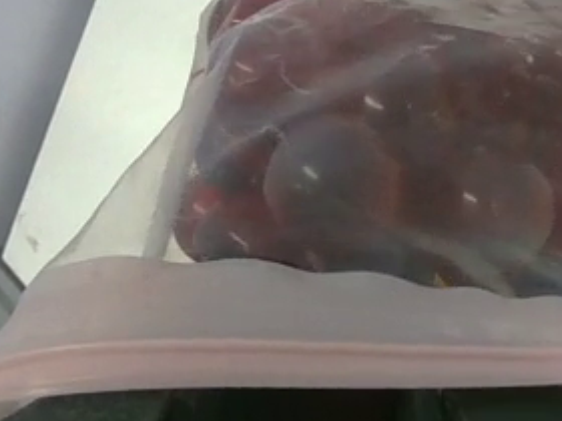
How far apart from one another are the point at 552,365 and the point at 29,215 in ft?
1.833

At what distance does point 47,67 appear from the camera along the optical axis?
618 mm

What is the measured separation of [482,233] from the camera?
0.122 meters

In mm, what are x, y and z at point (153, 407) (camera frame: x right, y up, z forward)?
(-12, -18, 83)

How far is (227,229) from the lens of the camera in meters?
0.119

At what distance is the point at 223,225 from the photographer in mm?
119

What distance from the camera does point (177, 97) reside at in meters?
0.510

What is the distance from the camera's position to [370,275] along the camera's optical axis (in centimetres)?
11.3

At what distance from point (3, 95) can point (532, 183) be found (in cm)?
53.8

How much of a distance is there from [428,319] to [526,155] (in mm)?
34

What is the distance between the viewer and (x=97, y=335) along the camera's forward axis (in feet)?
0.316

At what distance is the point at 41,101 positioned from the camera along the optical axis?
0.623m

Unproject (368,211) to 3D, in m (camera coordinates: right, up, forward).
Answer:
(0.012, 0.000, 0.119)

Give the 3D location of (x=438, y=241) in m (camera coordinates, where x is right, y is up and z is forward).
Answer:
(0.022, -0.004, 0.120)

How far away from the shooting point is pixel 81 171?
0.570 m
